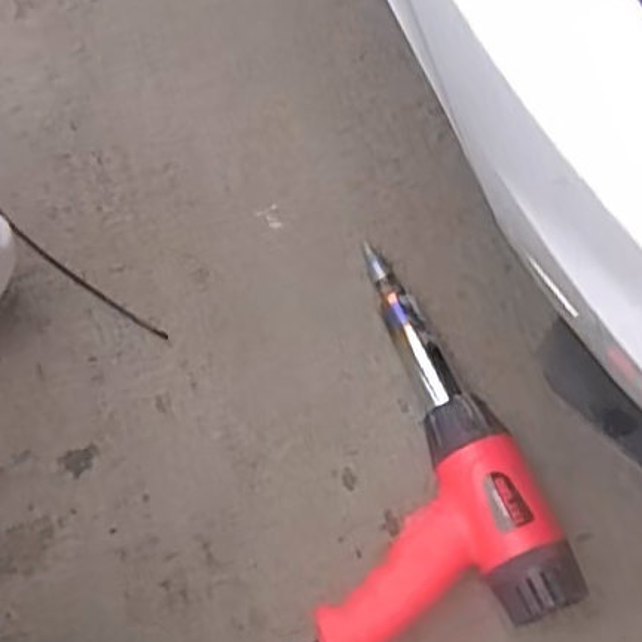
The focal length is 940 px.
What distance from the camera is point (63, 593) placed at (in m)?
0.659

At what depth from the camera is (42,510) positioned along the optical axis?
68.2cm

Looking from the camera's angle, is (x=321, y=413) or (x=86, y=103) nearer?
(x=321, y=413)

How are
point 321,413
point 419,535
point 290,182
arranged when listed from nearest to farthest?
1. point 419,535
2. point 321,413
3. point 290,182

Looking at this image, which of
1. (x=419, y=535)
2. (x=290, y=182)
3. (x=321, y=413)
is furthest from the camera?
(x=290, y=182)

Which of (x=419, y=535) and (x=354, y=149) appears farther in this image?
(x=354, y=149)

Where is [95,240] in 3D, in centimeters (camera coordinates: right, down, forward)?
(-19.0, -6.8, 77.9)

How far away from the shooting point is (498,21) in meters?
0.780

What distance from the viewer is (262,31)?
2.858ft

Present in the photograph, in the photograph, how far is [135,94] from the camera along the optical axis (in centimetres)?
83.3

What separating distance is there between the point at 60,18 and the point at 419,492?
54.0cm

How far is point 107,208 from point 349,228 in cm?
20.8

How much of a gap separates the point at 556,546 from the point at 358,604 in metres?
0.138

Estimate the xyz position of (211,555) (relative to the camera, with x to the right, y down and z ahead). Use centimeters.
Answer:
(-7.9, 16.8, 68.0)

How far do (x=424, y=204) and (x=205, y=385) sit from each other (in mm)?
242

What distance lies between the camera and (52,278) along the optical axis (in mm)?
755

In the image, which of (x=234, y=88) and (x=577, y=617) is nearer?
(x=577, y=617)

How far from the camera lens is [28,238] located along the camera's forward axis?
0.772 metres

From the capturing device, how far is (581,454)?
745 mm

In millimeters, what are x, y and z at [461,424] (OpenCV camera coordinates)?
(99, 73, 673)

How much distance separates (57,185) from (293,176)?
0.205m

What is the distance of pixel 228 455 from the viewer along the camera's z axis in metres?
0.709

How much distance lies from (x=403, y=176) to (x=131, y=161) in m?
0.238
